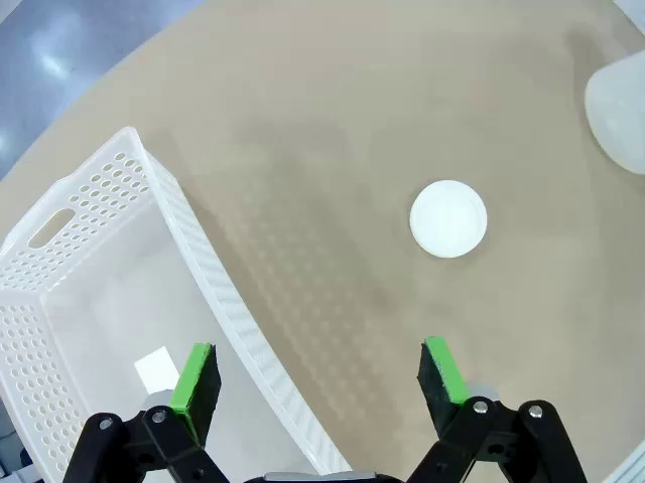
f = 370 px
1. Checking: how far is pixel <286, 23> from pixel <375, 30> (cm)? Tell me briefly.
Roughly 8.1 centimeters.
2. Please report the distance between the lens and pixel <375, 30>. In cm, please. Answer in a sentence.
It's roughly 28.1 centimeters from the lens.
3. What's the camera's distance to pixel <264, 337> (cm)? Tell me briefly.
Close to 25.8 centimeters.
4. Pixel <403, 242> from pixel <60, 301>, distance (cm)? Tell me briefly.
Approximately 31.5 centimeters.
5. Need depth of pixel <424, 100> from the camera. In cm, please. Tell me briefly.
Depth: 26.8 centimeters.
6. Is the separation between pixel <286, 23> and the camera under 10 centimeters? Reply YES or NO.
NO
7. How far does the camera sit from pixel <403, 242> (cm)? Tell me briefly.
About 25.6 centimeters from the camera.
